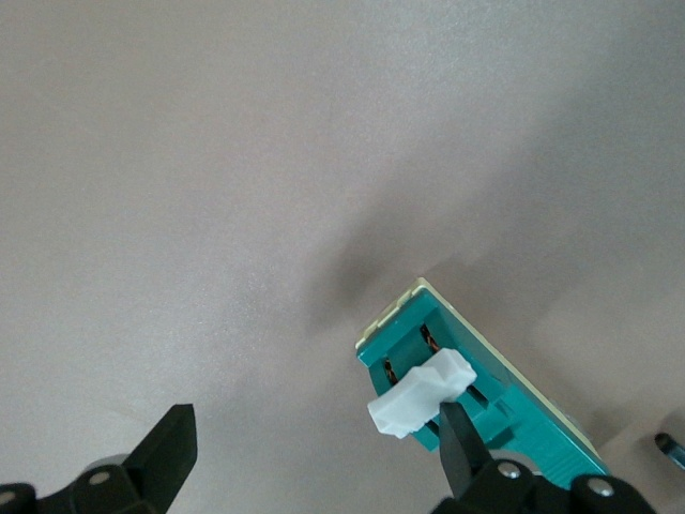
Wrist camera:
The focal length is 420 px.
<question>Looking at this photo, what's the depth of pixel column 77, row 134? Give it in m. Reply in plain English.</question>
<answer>Seen from the camera, pixel column 77, row 134 lies at a depth of 0.209 metres.</answer>
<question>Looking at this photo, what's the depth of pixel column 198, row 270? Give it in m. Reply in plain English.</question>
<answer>Seen from the camera, pixel column 198, row 270 lies at a depth of 0.215 metres.</answer>
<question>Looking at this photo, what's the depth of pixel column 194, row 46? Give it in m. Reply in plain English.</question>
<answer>Seen from the camera, pixel column 194, row 46 lies at a depth of 0.193 metres.</answer>
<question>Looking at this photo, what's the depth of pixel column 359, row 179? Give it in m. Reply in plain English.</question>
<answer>Seen from the camera, pixel column 359, row 179 lies at a depth of 0.195 metres.</answer>
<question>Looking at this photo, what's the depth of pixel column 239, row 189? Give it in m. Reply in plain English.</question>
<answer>Seen from the camera, pixel column 239, row 189 lies at a depth of 0.204 metres.</answer>
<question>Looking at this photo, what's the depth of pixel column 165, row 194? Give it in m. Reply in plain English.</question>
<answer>Seen from the camera, pixel column 165, row 194 lies at a depth of 0.210 metres.</answer>
